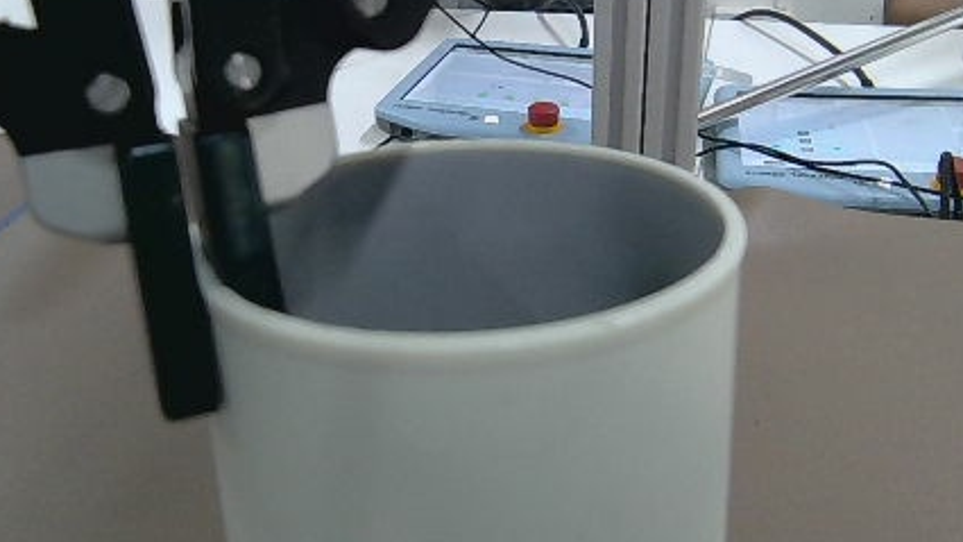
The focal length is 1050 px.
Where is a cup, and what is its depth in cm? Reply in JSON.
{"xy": [470, 443], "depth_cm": 13.5}
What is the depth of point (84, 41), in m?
0.147
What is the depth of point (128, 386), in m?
0.517
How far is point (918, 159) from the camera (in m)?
0.859
